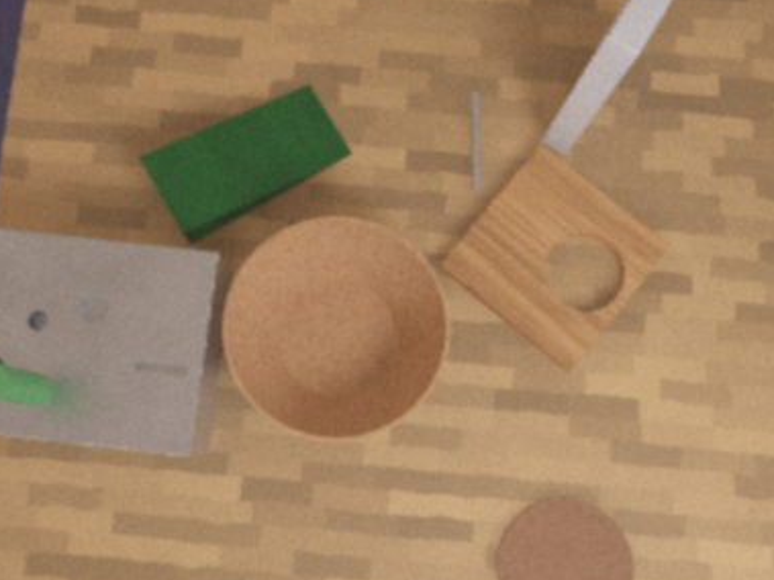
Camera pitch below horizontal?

79 degrees

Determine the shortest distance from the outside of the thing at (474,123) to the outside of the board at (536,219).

0.010 metres

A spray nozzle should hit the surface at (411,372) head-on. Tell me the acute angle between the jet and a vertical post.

61 degrees

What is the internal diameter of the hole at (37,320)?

0.012 metres

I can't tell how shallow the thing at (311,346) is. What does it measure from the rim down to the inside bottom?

0.051 metres

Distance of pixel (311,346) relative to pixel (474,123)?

0.186 metres

